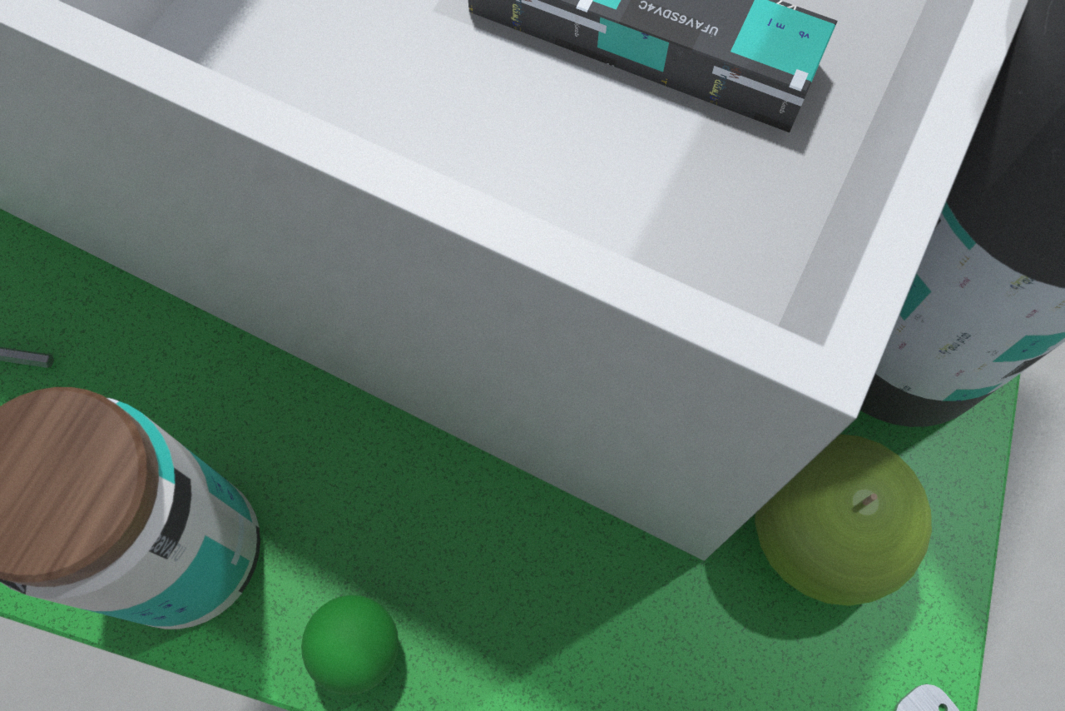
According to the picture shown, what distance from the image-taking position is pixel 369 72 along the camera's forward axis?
1.728 feet

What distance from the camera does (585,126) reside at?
0.515 metres

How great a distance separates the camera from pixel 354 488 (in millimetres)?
450

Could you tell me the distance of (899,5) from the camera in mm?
542

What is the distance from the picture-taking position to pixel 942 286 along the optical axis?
1.149ft

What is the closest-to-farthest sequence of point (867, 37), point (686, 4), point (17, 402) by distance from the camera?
point (17, 402), point (686, 4), point (867, 37)

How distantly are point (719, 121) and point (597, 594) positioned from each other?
25.3 cm

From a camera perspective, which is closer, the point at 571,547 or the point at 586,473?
the point at 586,473

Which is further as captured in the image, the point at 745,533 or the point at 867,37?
the point at 867,37

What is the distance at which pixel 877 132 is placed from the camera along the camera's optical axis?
0.423m

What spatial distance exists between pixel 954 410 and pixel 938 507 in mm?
46

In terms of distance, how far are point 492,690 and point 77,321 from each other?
268mm

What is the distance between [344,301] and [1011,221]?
0.729 feet

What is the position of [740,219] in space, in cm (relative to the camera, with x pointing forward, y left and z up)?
(49.5, -10.6, 6.9)

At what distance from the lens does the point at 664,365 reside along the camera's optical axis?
261mm

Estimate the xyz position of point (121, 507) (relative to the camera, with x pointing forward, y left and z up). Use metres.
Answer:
(0.308, 0.130, -0.048)

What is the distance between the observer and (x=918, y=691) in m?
0.416
